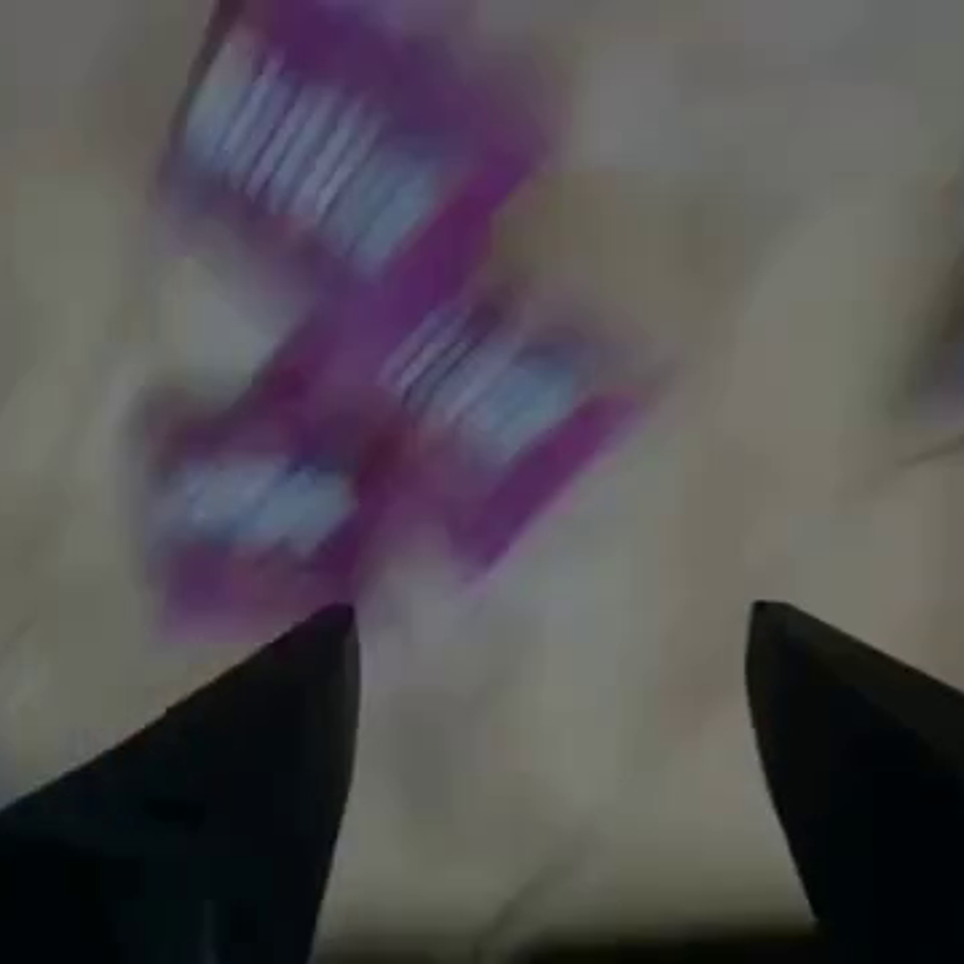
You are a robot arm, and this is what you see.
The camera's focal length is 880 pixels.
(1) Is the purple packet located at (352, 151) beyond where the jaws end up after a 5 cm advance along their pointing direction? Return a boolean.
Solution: true
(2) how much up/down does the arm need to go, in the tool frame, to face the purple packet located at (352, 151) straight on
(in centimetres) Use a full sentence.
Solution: The TCP, moving up or down in the tool frame to center on the purple packet located at (352, 151), needs to go 5.8 cm up.
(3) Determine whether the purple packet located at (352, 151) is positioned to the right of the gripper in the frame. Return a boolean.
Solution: false
